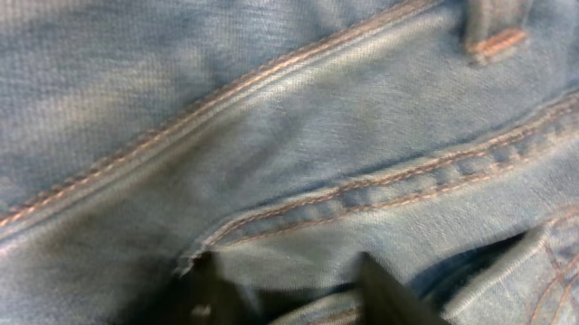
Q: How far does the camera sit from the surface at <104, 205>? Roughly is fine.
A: 92 mm.
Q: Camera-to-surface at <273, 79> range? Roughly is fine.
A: 97 mm.
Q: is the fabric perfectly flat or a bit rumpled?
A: it's a bit rumpled, with some soft folds and creases.
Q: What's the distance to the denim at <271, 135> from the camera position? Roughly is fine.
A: 101 mm.
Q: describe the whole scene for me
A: it's a close-up of faded blue denim with orange-brown stitching, a belt loop at the top right and pocket seams across the middle. dark, blurry gripper tips poke in at the bottom edge. the fabric fills nearly the whole view.
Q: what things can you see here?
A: jeans, dark gripper fingertips
